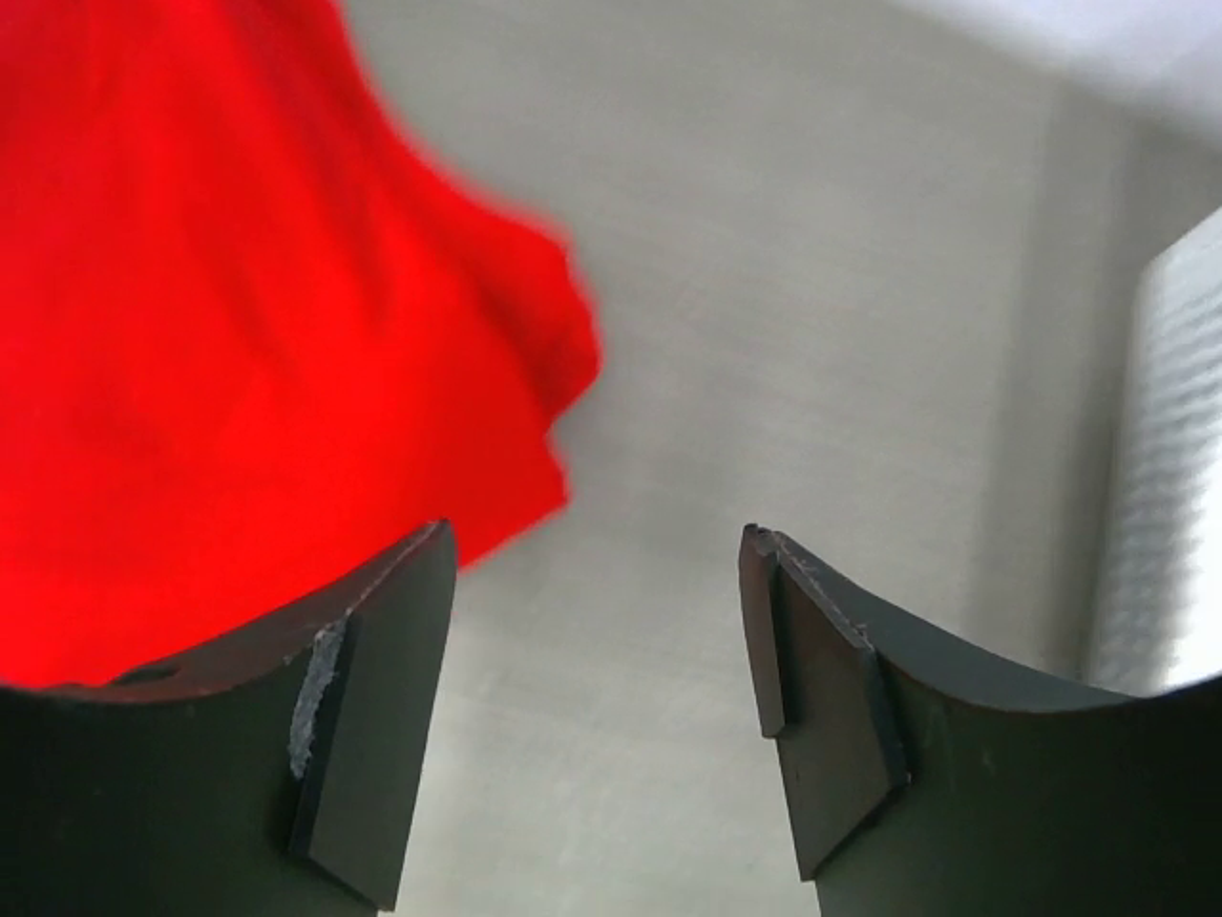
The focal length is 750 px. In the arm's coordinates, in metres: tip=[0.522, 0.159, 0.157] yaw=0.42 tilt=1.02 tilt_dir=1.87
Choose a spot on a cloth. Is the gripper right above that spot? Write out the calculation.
Cloth: at (287, 352)
Going straight down, the gripper lands at: (533, 550)
Error right in the image ≈ -0.086 m
Error up in the image ≈ 0.065 m
Image right, in the arm's axes = (cos(yaw), sin(yaw)) = (cos(0.42), sin(0.42)) = (0.913, 0.408)
Image up, in the arm's axes = (-sin(yaw), cos(yaw)) = (-0.408, 0.913)
Move = error right × image right + error up × image up = -0.086 × (0.913, 0.408) + 0.065 × (-0.408, 0.913) = (-0.105, 0.024) m
Goal = tip + move = (0.522, 0.159) + (-0.105, 0.024) = (0.417, 0.183) m
Distance to move = √((-0.105)² + 0.024²) = 0.108 m
Lined up (within 0.02 m)? 0.108 ≥ 0.02, so no
